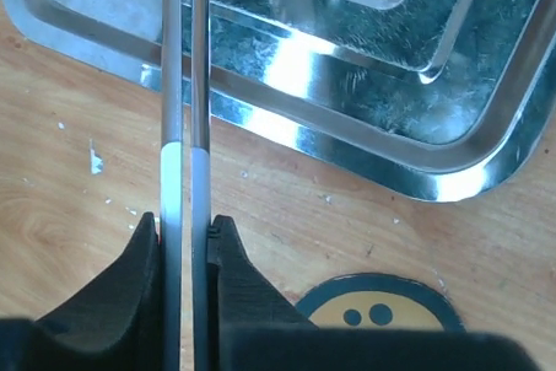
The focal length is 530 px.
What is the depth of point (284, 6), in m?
0.227
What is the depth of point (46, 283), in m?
0.296
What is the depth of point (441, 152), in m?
0.206
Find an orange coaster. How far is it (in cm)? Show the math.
Location: (382, 301)
Edge pixels: (301, 298), (449, 303)
Apparent size = √((449 - 301)² + (303 - 298)²) = 148 px
Actual size ≈ 6.2 cm
Depth = focal length × actual size / apparent size = 530 × 6.2 / 148 = 22.2 cm
